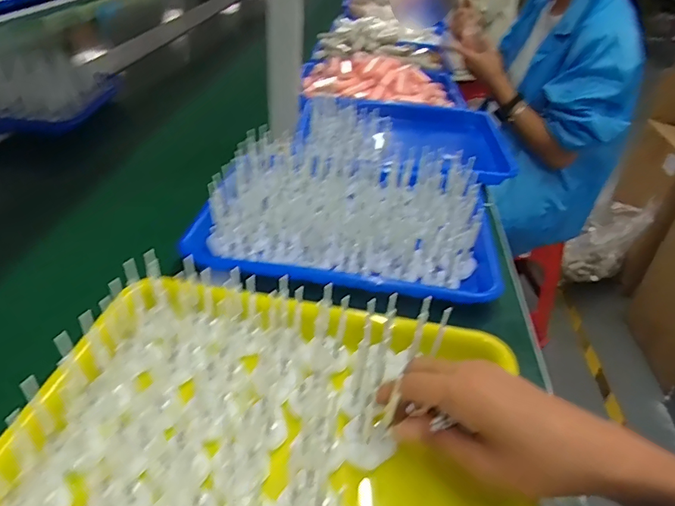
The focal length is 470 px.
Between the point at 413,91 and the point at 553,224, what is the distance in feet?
1.611

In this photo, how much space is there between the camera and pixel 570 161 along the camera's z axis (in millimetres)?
1047

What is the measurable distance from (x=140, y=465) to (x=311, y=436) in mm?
111

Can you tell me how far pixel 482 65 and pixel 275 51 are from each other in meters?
0.543

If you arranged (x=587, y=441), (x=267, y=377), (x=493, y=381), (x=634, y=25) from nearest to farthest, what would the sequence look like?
1. (x=587, y=441)
2. (x=493, y=381)
3. (x=267, y=377)
4. (x=634, y=25)

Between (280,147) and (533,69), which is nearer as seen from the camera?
(280,147)

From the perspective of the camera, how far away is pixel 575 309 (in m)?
1.522

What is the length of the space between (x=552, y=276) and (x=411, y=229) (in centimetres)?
94.2

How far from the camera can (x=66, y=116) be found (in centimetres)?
76.5

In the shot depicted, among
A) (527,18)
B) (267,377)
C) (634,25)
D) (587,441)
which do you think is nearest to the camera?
(587,441)

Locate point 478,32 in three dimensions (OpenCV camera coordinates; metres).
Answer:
(0.294, -0.458, 0.985)

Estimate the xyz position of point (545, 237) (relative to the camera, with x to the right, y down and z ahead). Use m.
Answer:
(0.523, -0.038, 1.191)

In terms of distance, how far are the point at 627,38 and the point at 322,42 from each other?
66.2 centimetres

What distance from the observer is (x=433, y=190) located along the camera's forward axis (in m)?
0.605

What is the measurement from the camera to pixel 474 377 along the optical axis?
0.288 meters

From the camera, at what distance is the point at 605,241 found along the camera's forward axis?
1.498 m

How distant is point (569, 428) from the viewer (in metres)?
0.261

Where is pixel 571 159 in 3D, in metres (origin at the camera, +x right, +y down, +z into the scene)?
(0.513, -0.204, 1.040)

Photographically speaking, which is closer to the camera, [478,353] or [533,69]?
[478,353]

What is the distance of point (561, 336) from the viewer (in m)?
1.499

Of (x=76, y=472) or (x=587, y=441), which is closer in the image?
(x=587, y=441)

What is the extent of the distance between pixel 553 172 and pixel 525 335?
30.23 inches

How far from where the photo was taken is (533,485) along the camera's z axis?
25.7 centimetres
